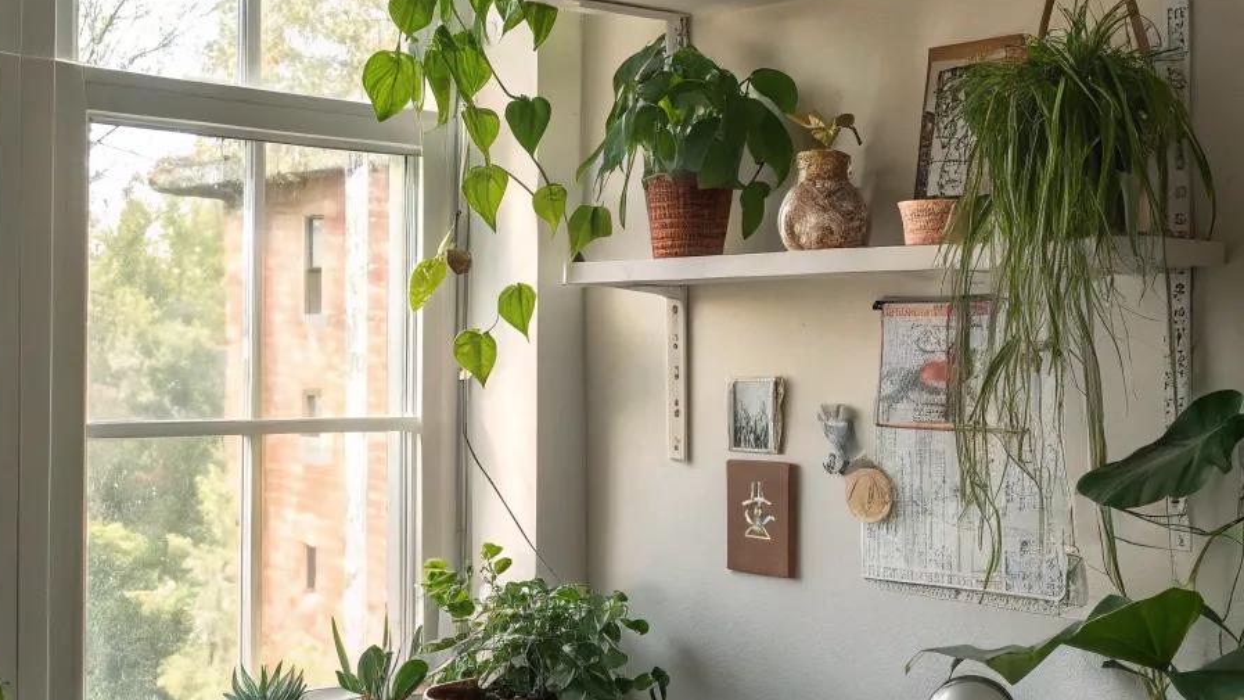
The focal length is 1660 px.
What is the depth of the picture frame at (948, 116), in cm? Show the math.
Opposite edges: (974, 41), (956, 198)
True size ≈ 18.3 cm
Size in the image = sqrt((974 - 956)^2 + (198 - 41)^2) = 158 px
Distance = focal length * true size / size in the image = 1660 * 18.3 / 158 = 192.3 cm
